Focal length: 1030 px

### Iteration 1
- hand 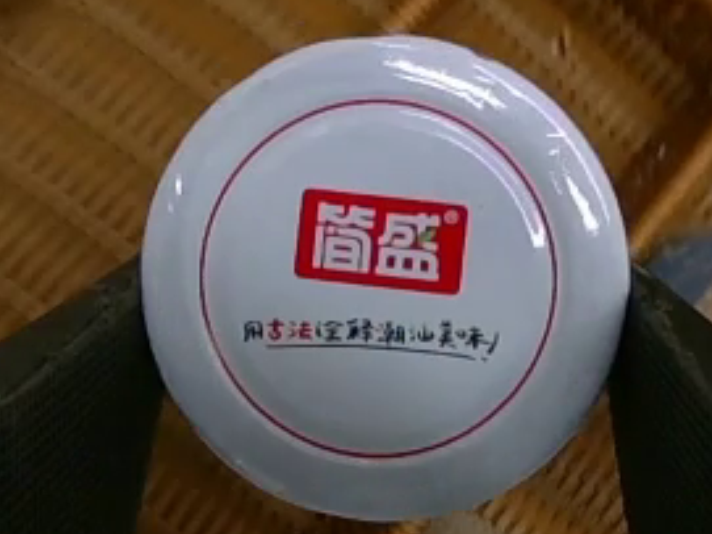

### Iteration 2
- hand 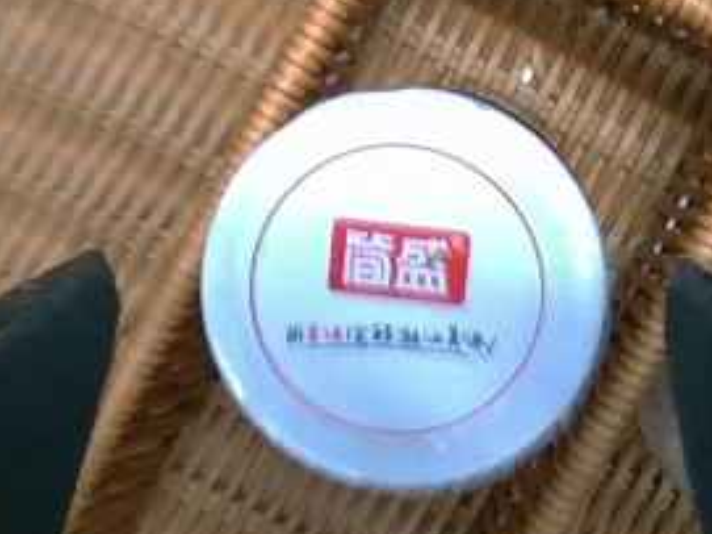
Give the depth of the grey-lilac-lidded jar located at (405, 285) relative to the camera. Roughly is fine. I'd say 153 mm.
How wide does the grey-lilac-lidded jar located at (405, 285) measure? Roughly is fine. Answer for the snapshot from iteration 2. About 60 mm across.
